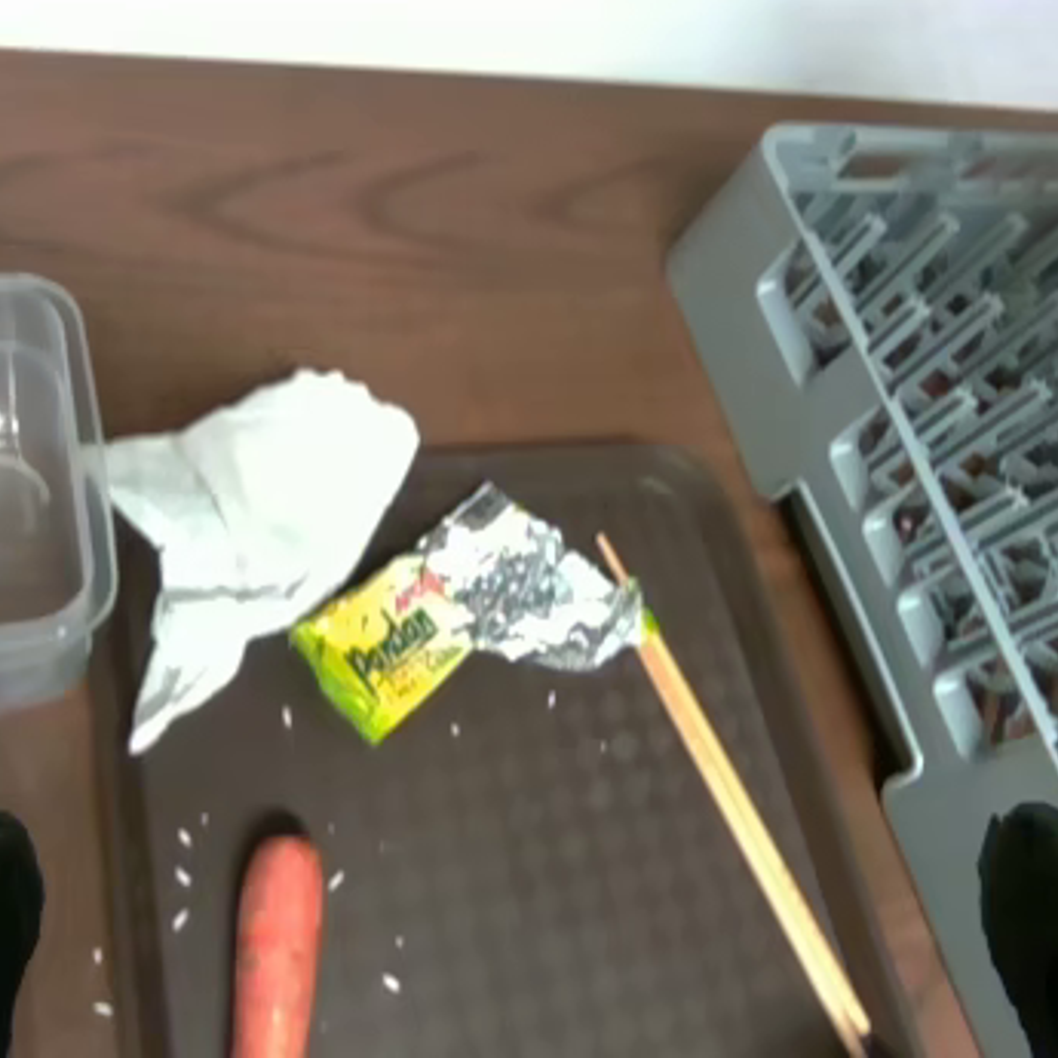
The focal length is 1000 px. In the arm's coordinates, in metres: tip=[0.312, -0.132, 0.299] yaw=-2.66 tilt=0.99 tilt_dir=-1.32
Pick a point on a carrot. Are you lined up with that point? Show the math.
Carrot: at (277, 946)
Spot straight below the gripper: (214, 991)
Error right in the picture ≈ 0.017 m
Error up in the picture ≈ 0.014 m
Picture right, in the arm's axes = (cos(yaw), sin(yaw)) = (cos(-2.66), sin(-2.66)) = (-0.886, -0.463)
Picture up, in the arm's axes = (-sin(yaw), cos(yaw)) = (0.463, -0.886)
Move = error right · picture right + error up · picture up = 0.017 · (-0.886, -0.463) + 0.014 · (0.463, -0.886) = (-0.009, -0.020) m
New position = tip + move = (0.312, -0.132) + (-0.009, -0.020) = (0.303, -0.152) m
Length of the move = √((-0.009)² + (-0.020)²) = 0.022 m
Lined up (within 0.02 m)? 0.022 ≥ 0.02, so no
